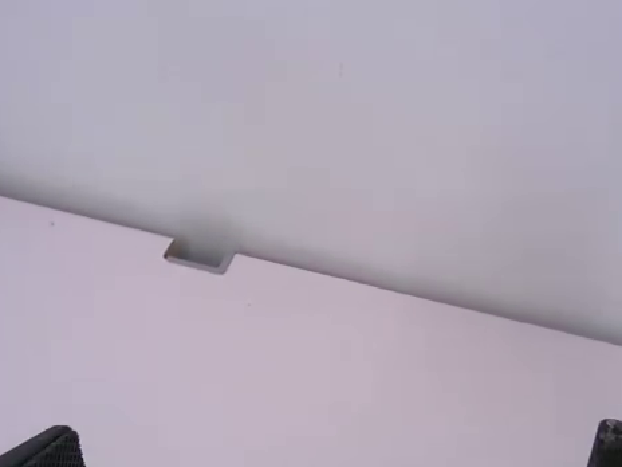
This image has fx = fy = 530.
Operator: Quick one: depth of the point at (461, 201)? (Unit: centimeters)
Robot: 44.1 centimeters
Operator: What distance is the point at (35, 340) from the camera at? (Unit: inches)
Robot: 17.3 inches
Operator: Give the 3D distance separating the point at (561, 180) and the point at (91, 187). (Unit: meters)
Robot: 0.449 meters
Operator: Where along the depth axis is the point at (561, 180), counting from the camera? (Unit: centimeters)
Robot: 40.2 centimeters
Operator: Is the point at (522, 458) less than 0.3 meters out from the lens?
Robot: no
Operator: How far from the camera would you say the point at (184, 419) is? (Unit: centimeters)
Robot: 39.6 centimeters
